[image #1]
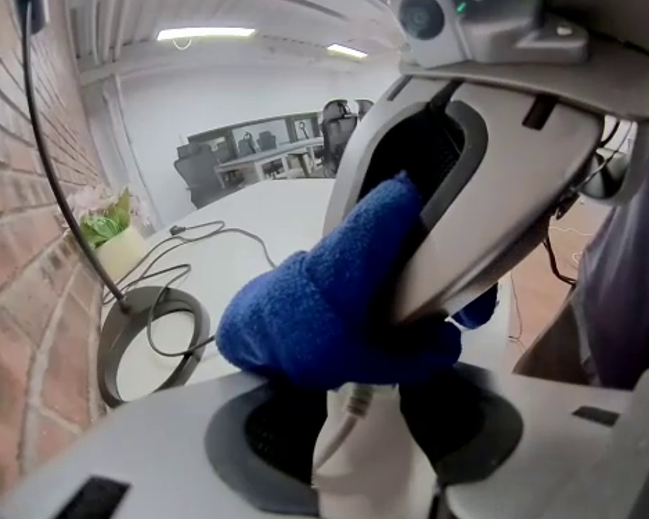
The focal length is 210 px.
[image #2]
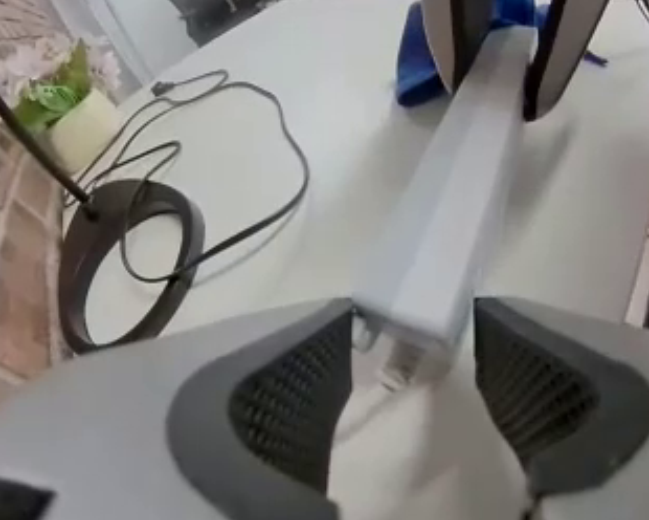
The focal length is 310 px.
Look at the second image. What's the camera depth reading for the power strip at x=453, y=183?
around 0.1 metres
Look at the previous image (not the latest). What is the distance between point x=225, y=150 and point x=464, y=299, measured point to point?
around 4.3 metres
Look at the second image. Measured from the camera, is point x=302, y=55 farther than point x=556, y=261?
yes
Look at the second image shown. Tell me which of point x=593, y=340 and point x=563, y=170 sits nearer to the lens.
point x=593, y=340
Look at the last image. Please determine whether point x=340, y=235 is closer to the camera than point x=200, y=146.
yes
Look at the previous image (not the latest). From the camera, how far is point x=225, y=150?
around 3.5 metres
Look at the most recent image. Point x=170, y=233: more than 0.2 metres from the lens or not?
yes
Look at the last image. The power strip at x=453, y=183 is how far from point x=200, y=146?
around 0.3 metres
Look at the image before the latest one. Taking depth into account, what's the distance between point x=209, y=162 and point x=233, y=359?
around 3.3 metres
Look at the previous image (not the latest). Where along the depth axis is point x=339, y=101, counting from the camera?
around 1.6 metres
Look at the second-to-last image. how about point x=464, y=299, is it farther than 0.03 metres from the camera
yes
